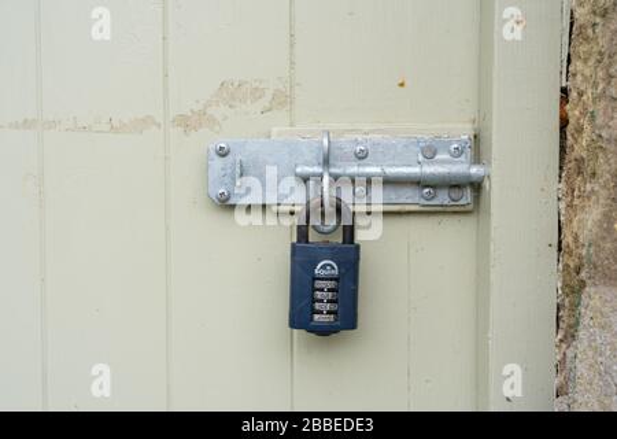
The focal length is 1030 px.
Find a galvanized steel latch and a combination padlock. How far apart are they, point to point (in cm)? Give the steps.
Galvanized steel latch: pixel (346, 170), depth ~ 77.7 cm
Combination padlock: pixel (324, 279), depth ~ 75.1 cm
Gap across the image ~ 8.2 cm
Depth gap = 77.7 - 75.1 = 2.6 cm
Straight-line distance = sqrt(gap across the image**2 + depth gap**2) = sqrt(8.2**2 + 2.6**2) = 8.6 cm
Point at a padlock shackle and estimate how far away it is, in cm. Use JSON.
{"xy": [339, 209], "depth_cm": 76.5}
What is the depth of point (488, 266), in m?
0.763
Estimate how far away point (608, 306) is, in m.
0.666
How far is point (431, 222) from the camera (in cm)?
79.9
